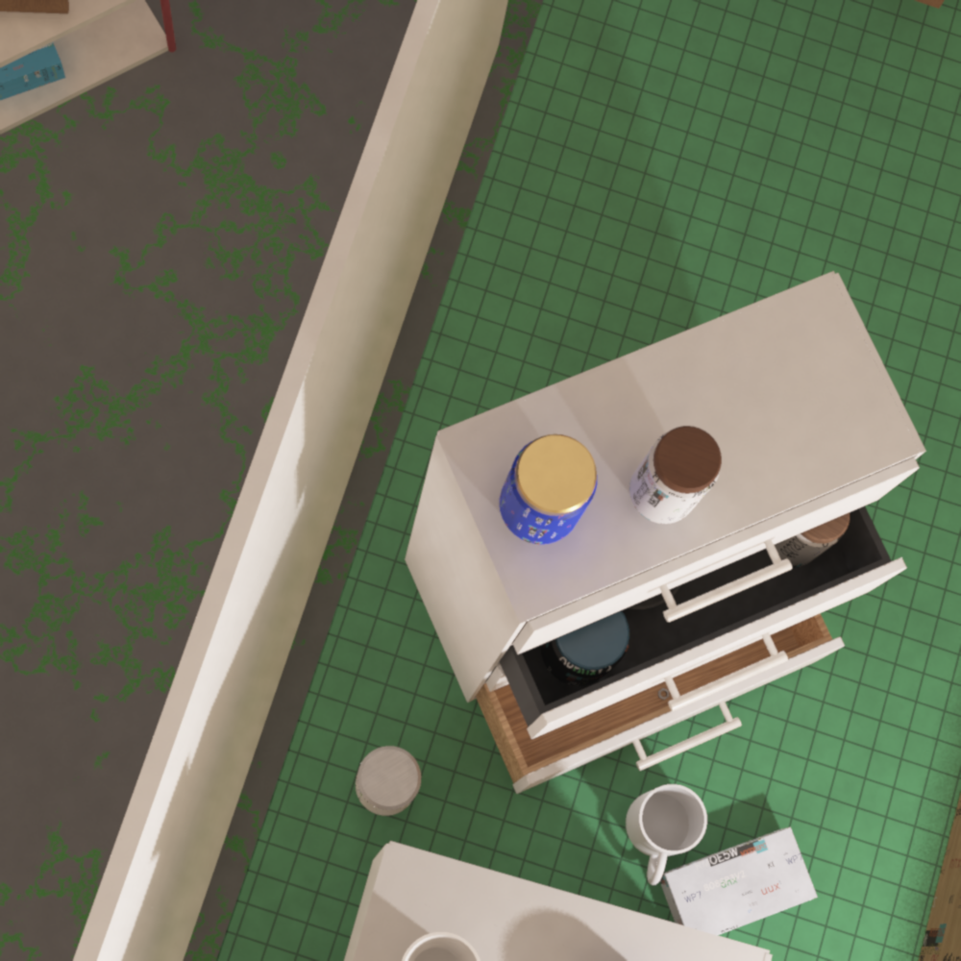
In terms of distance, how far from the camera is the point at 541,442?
171.8cm

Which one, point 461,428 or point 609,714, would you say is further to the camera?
point 609,714

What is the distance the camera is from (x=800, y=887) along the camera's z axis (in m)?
2.345

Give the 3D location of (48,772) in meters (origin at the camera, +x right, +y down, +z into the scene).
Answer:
(-0.671, 0.453, 3.037)

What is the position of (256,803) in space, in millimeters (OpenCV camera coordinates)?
(-350, 505, 3053)

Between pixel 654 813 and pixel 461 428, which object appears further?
pixel 654 813

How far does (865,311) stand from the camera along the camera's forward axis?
8.452 feet

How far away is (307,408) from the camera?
201.2 cm

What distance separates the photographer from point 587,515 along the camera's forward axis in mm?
1842

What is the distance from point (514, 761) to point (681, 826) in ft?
0.803

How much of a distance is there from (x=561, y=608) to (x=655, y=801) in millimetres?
651

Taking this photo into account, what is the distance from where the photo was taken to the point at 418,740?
7.866 ft

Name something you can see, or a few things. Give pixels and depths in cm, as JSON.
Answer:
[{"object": "jar", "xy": [587, 651], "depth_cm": 200.0}]

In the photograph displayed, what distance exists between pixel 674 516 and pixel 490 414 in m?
0.200

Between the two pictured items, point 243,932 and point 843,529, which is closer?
point 843,529

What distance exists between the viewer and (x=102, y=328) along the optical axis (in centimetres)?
320.7

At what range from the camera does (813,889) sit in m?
2.346

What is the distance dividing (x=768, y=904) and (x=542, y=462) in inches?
33.98
